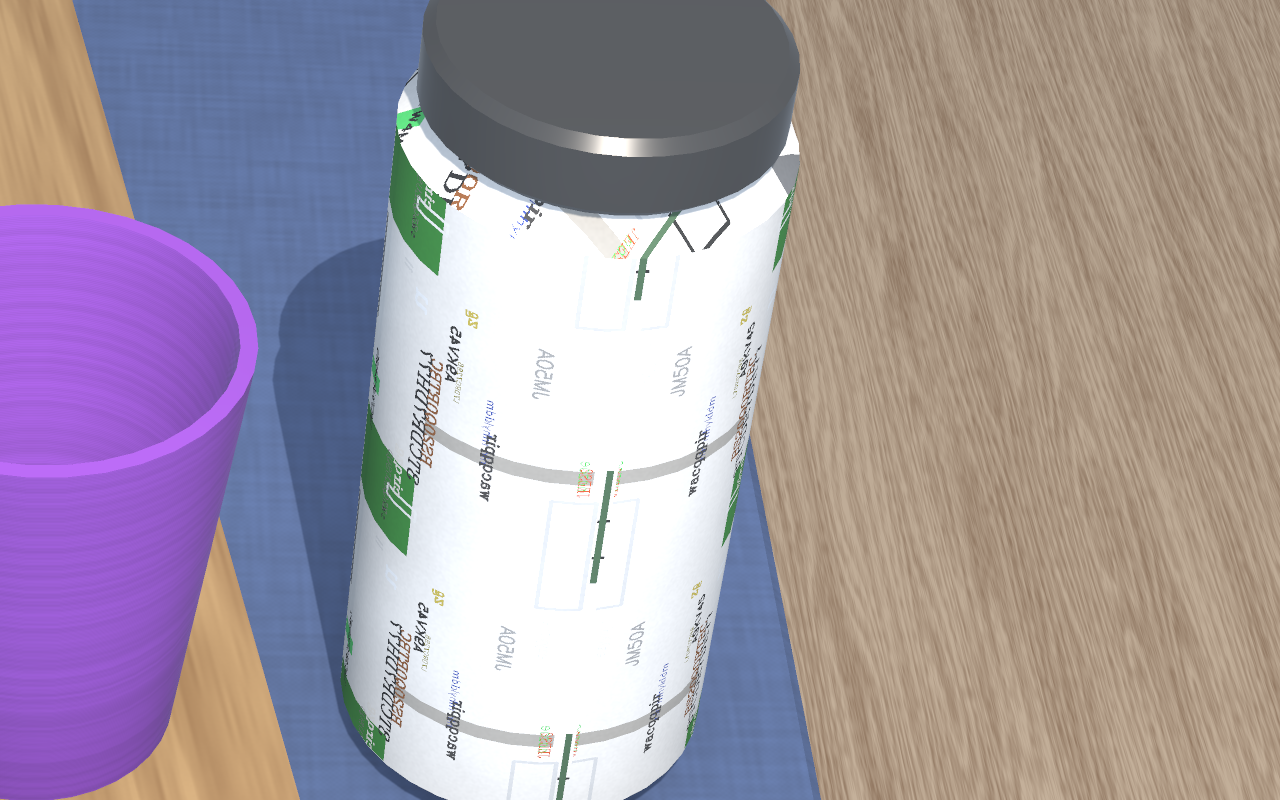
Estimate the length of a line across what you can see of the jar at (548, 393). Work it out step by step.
Real size ≈ 6.5 cm
Endpoints: (371, 376), (752, 414)
Size in pixels = sqrt((752 - 371)^2 + (414 - 376)^2) = 383 px
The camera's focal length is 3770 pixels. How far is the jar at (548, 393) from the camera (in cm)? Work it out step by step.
Depth = focal length * real size / size in pixels = 3770 * 6.5 / 383 = 64.0 cm
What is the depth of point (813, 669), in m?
2.019
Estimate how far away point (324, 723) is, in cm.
69.4
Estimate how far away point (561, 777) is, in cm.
66.8
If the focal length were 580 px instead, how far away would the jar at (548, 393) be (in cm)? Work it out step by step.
Depth = focal length * real size / size in pixels = 580 * 6.5 / 383 = 9.8 cm
